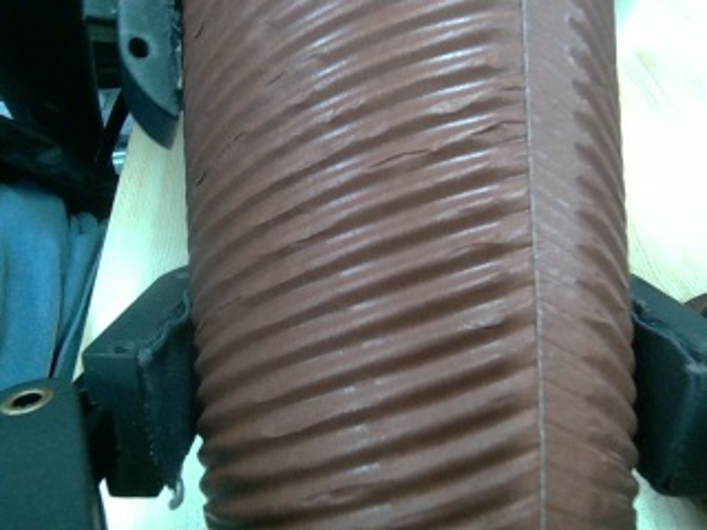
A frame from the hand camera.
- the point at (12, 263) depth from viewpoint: 21.6cm
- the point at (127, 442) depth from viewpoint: 6.7cm
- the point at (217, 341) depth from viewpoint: 6.9cm
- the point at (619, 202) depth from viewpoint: 6.7cm
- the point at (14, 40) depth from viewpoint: 29.6cm
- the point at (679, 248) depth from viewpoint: 23.4cm
